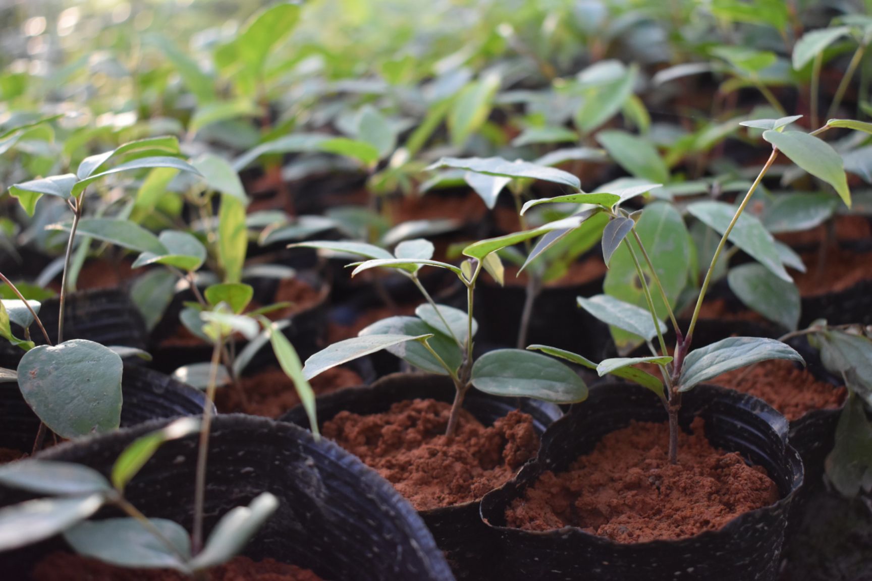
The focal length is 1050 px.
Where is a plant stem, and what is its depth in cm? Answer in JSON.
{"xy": [205, 450], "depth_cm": 33.0}
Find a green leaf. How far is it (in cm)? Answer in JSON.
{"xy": [508, 170], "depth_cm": 40.8}
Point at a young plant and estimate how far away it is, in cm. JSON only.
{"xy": [451, 329], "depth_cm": 42.7}
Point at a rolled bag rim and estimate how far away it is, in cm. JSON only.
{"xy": [656, 543], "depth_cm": 36.6}
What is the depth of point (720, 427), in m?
0.433
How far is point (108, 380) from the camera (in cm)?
37.7
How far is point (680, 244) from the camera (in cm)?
47.6
